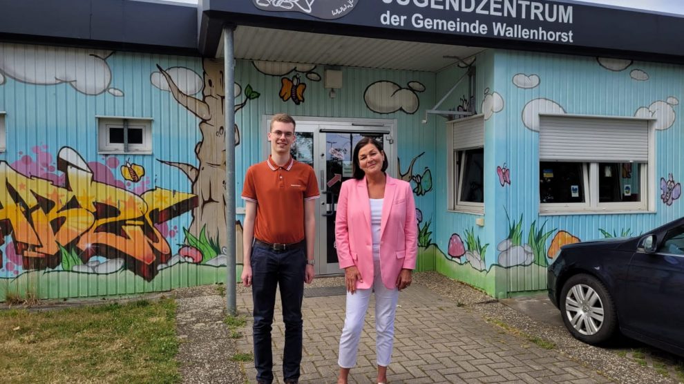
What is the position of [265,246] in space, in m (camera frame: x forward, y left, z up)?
(3.70, 0.55, -0.39)

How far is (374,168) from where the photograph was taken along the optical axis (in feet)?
12.3

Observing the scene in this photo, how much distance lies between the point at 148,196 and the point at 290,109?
93.4 inches

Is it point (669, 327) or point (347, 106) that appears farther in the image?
point (347, 106)

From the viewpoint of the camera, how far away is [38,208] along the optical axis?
6691 mm

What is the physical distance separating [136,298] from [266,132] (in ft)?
9.52

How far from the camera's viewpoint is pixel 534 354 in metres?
4.84

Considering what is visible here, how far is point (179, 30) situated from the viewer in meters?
6.97

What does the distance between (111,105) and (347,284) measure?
4.83 metres

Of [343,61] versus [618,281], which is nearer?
[618,281]

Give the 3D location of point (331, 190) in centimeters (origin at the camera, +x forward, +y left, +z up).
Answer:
(780, 16, 2)

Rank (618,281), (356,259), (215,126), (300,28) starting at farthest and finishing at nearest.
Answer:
(215,126) > (300,28) > (618,281) > (356,259)

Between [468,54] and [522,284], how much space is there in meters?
3.36

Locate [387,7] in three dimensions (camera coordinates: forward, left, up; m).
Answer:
(6.20, -0.55, 2.23)

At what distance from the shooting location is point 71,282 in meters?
6.81

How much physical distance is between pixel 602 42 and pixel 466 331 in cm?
467

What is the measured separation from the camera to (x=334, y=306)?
6312 millimetres

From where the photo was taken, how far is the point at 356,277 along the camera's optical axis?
12.2 feet

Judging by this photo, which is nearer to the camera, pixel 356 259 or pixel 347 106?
pixel 356 259

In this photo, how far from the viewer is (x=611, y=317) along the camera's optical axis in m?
4.84

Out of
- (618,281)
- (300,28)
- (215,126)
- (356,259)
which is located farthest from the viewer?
(215,126)

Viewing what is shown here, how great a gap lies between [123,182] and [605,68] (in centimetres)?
714

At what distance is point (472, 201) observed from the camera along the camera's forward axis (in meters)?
7.77
